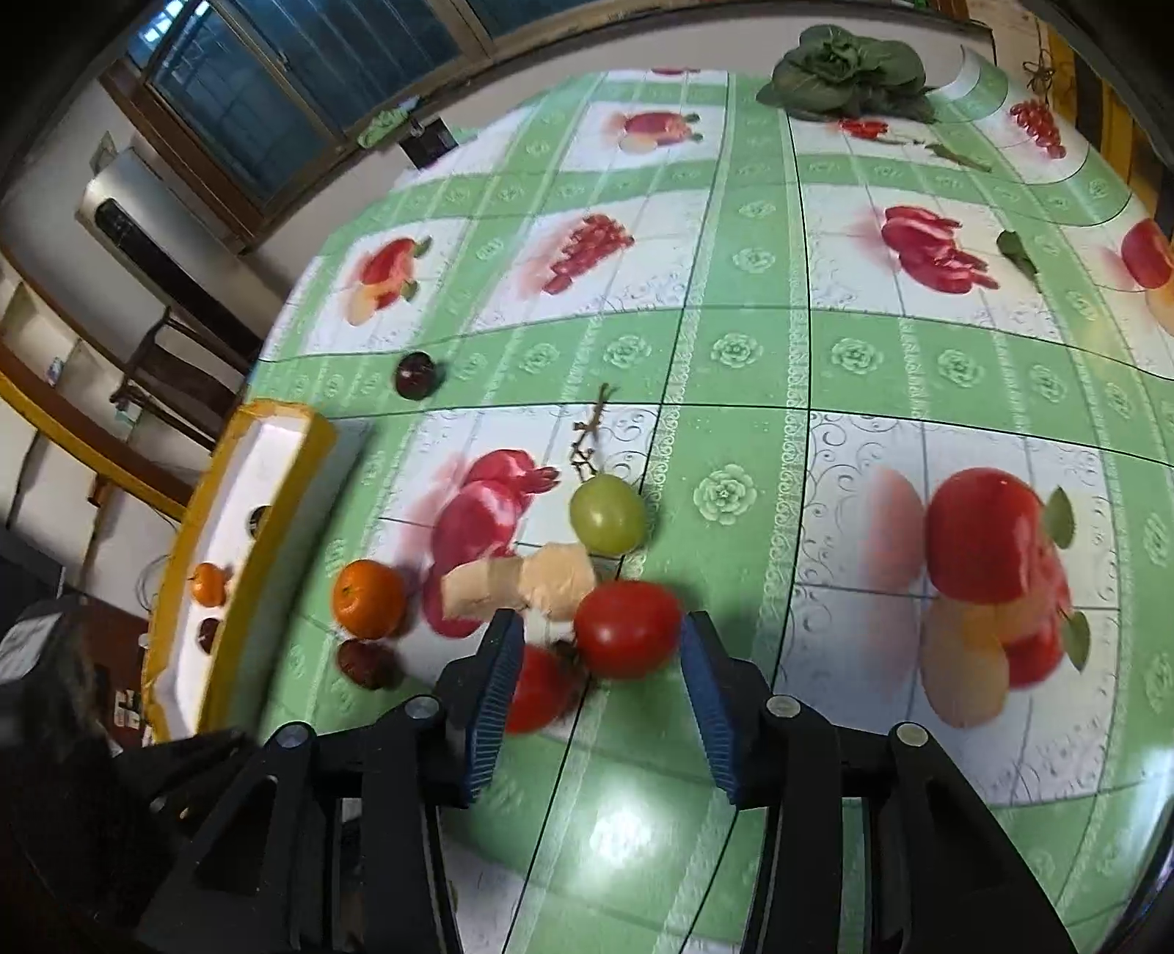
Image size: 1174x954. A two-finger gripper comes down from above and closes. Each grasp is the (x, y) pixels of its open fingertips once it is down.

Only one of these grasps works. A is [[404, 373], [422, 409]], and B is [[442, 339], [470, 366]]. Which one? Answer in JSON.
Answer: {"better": "A", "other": "misses"}

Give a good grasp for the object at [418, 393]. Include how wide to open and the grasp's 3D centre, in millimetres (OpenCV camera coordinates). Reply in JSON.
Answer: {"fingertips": [[380, 403], [465, 360]], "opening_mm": 69, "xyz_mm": [-109, -74, 252]}

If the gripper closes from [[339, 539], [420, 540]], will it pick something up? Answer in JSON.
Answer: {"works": false, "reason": "misses"}

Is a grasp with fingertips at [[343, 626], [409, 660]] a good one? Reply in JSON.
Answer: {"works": true}

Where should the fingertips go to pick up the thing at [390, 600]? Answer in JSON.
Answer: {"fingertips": [[362, 715], [393, 545]]}

